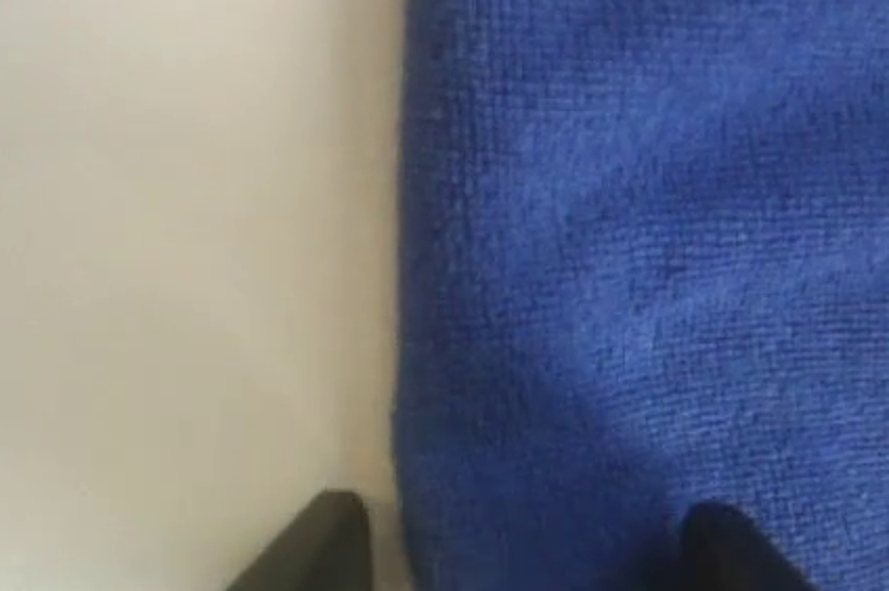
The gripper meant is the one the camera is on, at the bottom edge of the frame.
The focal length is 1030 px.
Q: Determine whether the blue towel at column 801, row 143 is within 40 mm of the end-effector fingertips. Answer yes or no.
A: no
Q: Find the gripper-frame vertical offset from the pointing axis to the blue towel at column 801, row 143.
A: 46 mm up
